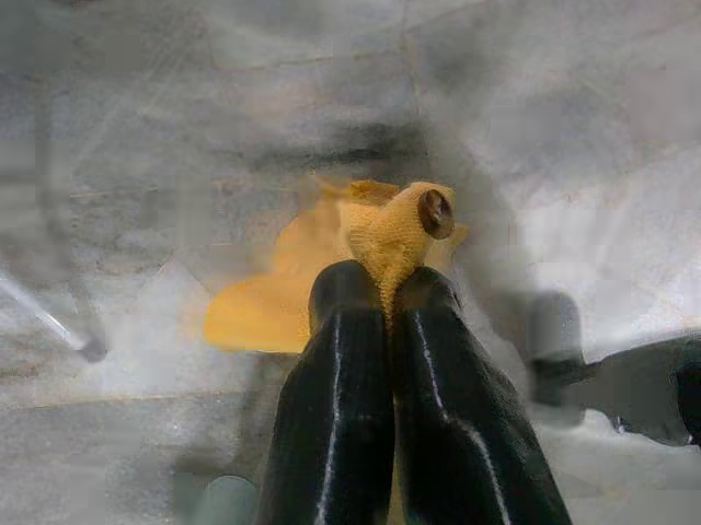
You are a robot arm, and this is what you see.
- Quick one: depth of the point at [47, 254], in millimeters?
- 607mm, roughly.
- What is the range offset of the point at [470, 55] behind the point at [408, 210], in millimeters?
- The point at [470, 55] is farther by 534mm.
- Estimate depth: the point at [128, 299]. Give it in millimeters.
- That's 613mm.
- Quick one: depth of the point at [93, 310], in millimeters?
- That's 612mm.
- What's the camera depth reading for the point at [94, 208], in millimeters?
- Around 609mm.
- From this vantage point, how far off is the point at [206, 95], in millimeters?
- It's 606mm away.
